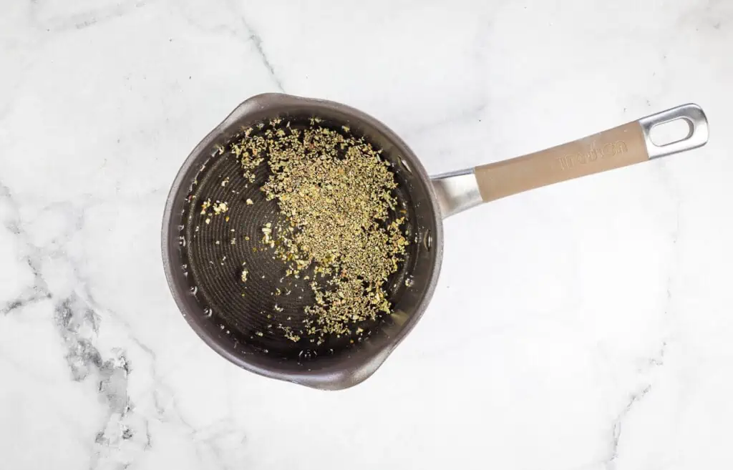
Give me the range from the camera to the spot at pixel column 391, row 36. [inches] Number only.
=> 25.0
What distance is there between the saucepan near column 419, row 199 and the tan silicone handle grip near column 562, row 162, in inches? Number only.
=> 3.8
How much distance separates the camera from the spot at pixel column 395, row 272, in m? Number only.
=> 0.619
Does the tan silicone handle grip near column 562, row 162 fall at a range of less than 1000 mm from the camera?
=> yes
